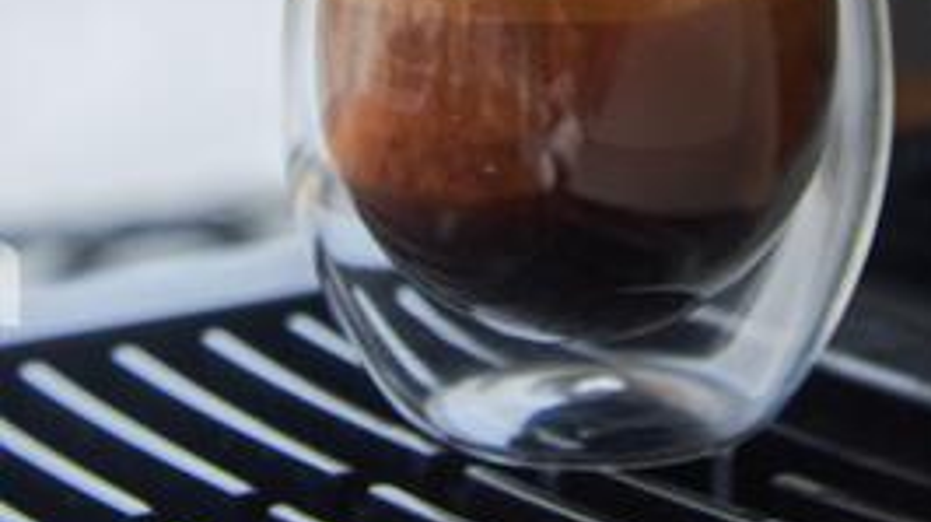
the clear glass cup at x=589, y=152 z-depth: 518 millimeters
